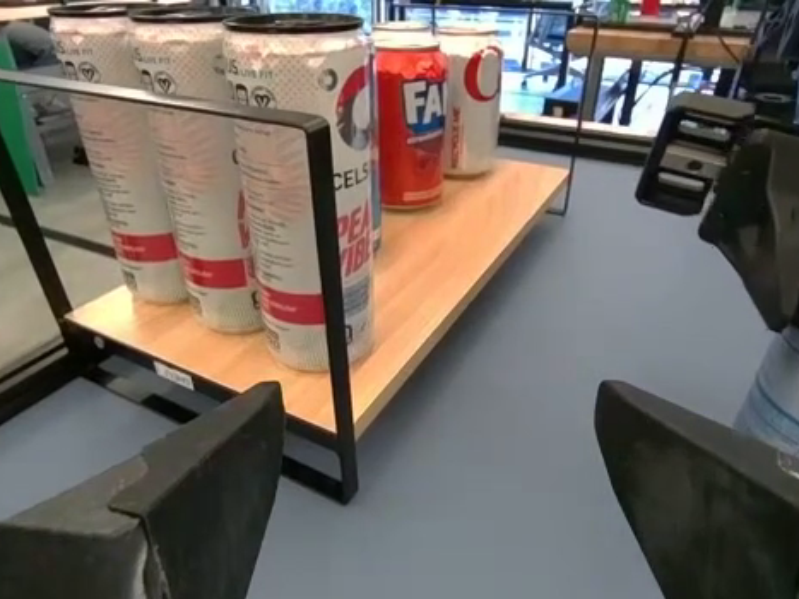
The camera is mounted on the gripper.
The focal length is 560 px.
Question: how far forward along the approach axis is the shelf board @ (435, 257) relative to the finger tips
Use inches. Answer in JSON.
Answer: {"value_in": 11.3}

